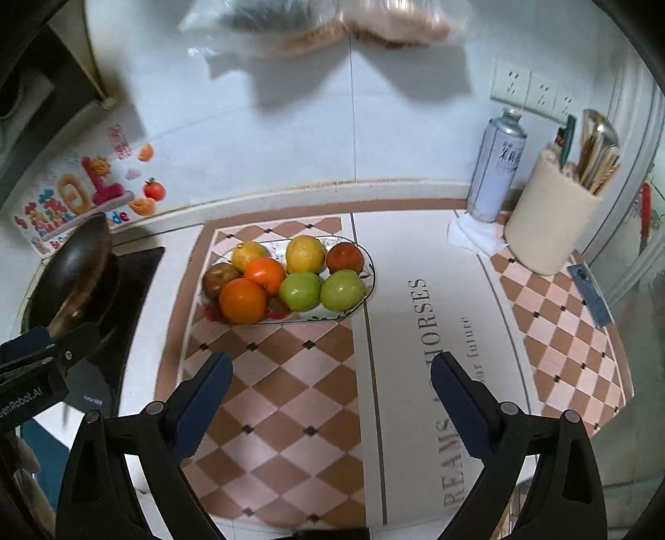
> Which has less clearance from the photo's bottom edge, the small red fruit at (153, 190) or the green apple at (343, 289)?
the green apple
> If this photo were rotated 90 degrees counterclockwise, would the small red fruit at (153, 190) be below or above the green apple?
below
> From the camera's angle, does the small red fruit at (153, 190) head right if it's pushed away from the green apple?
no
